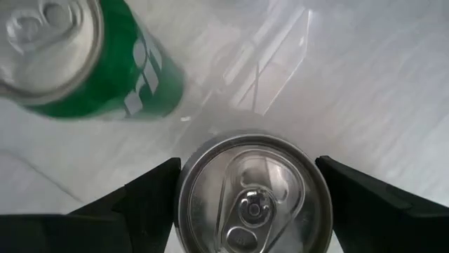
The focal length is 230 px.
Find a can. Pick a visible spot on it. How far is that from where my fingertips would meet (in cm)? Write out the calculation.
Where the fingertips would meet: pixel (250, 165), depth ≈ 10.9 cm
Can: pixel (253, 204), depth ≈ 8.4 cm
Ahead = object depth - fingertip depth = 8.4 - 10.9 = -2.5 cm
Right of the fingertips ≈ -0.1 cm
Down from the fingertips ≈ 1.0 cm
Total distance = sqrt(ahead^2 + right^2 + down^2) = sqrt((-2.5)^2 + (-0.1)^2 + 1.0^2) = 2.7 cm
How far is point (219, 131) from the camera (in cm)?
20.1
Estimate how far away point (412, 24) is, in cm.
19.4
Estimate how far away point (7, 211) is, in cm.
20.8
